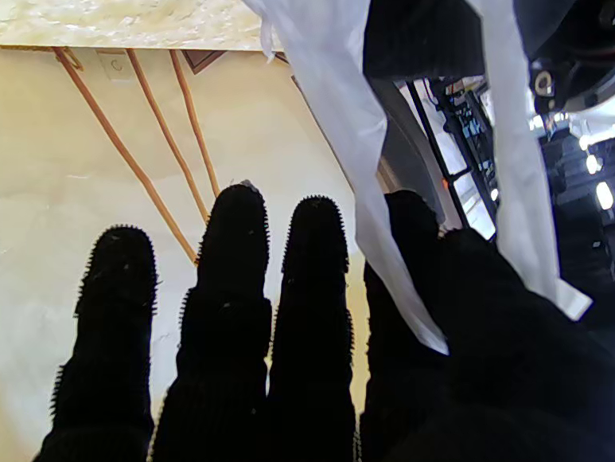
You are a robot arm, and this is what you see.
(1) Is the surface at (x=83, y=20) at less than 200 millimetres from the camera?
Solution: Nope.
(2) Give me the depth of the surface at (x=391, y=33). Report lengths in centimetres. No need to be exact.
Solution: 13 centimetres.
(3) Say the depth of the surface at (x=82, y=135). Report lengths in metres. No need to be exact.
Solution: 0.47 metres.
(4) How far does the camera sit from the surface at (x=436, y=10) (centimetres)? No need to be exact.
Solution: 13 centimetres.
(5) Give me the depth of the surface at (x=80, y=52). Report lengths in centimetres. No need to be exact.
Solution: 51 centimetres.
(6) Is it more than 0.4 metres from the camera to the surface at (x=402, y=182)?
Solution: Yep.
